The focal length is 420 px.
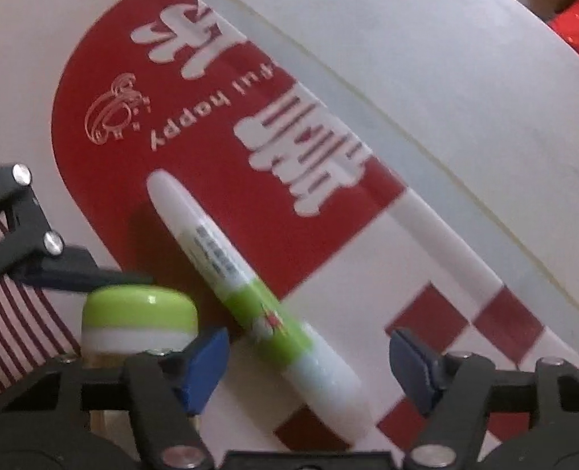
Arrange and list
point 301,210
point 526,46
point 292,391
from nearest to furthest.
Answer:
point 292,391 → point 301,210 → point 526,46

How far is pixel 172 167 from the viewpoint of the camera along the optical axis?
0.196m

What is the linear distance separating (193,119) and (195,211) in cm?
5.8

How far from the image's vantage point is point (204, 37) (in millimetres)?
224

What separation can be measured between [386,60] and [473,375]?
0.651 feet

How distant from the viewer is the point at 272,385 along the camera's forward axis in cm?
16.8

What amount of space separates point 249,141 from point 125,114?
6.9cm

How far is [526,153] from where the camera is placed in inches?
8.53

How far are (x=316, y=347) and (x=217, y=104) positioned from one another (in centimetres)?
13.0

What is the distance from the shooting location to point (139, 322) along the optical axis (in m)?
0.131

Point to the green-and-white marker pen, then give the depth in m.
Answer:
[256,303], 0.162 m

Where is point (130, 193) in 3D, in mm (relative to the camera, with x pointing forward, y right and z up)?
(191, -75, 19)

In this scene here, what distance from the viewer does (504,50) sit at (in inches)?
9.56

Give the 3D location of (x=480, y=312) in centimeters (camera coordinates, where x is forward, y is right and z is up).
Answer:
(18.3, 8.9, -3.6)

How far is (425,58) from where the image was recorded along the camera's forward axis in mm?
232

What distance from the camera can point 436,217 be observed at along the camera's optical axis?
19.8cm

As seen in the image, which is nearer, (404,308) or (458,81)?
(404,308)

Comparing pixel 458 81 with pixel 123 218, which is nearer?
pixel 123 218
